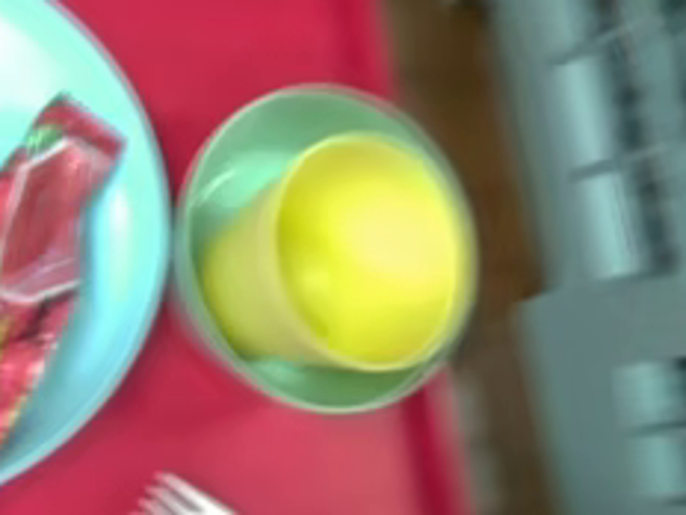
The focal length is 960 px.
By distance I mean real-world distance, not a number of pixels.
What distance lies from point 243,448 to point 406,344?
0.090 m

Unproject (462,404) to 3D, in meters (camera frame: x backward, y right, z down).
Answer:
(-0.428, 0.054, 0.065)

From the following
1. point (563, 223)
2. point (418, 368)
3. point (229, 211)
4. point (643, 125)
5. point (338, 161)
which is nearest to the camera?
point (338, 161)

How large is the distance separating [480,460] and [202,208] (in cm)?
17.9

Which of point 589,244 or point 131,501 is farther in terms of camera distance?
point 589,244

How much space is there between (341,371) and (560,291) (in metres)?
0.134

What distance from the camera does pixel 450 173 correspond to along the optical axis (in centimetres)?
44.7

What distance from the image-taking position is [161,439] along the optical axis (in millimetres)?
356

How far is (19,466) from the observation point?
0.312 metres

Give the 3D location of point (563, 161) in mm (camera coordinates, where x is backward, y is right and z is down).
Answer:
(-423, 99, -43)

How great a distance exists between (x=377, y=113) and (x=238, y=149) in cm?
6.0

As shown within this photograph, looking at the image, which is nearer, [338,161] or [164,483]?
[338,161]

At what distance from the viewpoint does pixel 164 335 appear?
362 millimetres

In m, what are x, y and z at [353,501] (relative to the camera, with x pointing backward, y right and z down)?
(-0.391, 0.005, 0.098)

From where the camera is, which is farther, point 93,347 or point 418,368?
point 418,368

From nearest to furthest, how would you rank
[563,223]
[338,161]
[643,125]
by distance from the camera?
[338,161], [643,125], [563,223]

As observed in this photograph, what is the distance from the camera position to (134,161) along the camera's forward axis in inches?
13.69

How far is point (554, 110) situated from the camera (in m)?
0.424

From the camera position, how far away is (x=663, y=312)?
0.389m

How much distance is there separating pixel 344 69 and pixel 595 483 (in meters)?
0.218

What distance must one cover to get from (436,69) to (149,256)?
0.180 meters

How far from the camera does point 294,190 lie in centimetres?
31.7

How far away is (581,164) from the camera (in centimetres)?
41.6
